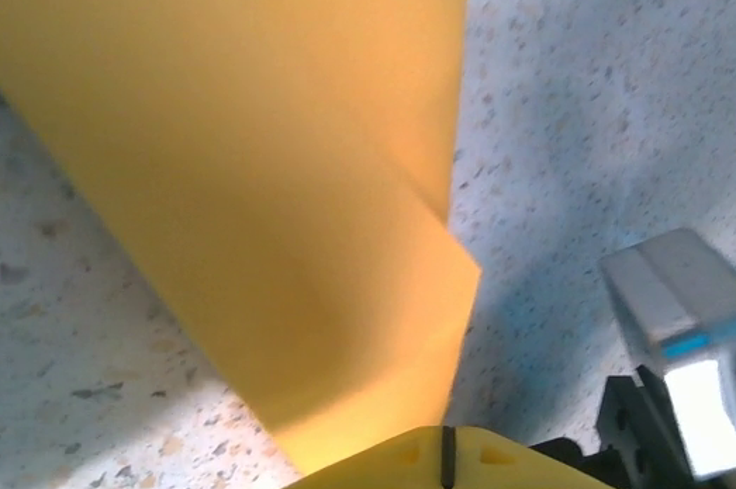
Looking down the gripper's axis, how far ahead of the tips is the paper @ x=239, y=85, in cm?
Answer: Approximately 1.8 centimeters
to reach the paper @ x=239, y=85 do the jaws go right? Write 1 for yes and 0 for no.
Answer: 0
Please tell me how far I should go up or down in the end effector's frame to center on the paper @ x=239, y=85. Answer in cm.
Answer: Up: 5.8 centimeters
